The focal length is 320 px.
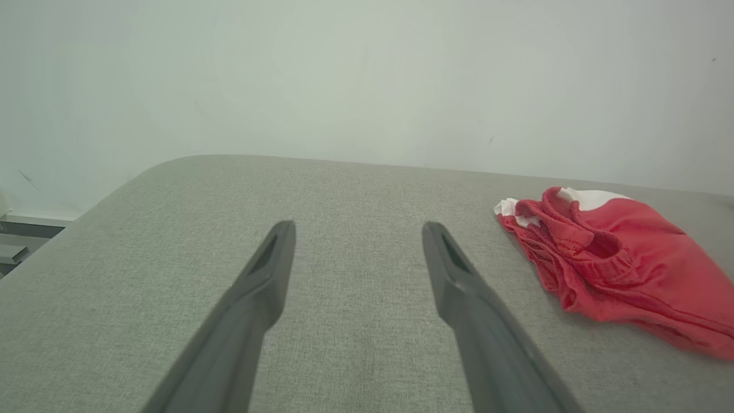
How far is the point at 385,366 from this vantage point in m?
0.200

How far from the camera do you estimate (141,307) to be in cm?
22.0

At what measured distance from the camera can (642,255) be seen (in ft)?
0.908

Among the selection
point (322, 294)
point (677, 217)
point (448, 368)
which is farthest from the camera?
point (677, 217)

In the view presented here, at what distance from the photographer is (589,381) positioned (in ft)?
0.669

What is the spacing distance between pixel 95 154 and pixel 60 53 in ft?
0.673

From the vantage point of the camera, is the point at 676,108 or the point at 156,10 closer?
the point at 156,10

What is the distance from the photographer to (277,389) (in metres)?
0.183

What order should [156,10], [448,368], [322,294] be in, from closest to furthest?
[448,368] → [322,294] → [156,10]

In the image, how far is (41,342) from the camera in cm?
18.9

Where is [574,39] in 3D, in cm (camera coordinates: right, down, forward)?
(36.8, -29.6, 57.6)

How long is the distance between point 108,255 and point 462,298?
1.053 feet

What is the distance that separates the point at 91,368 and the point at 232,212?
183 mm

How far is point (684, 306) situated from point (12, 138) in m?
1.134

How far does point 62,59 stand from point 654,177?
4.119ft

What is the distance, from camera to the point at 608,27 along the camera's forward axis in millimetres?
567

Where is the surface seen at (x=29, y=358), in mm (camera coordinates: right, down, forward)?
(-225, 101, 179)

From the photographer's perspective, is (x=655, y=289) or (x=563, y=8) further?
(x=563, y=8)

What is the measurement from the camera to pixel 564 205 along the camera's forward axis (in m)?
0.298

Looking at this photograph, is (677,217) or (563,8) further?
(563,8)

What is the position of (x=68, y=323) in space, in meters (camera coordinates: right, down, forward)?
(-0.218, 0.086, 0.204)

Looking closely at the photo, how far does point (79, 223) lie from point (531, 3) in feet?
2.412

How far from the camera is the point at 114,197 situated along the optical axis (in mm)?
367
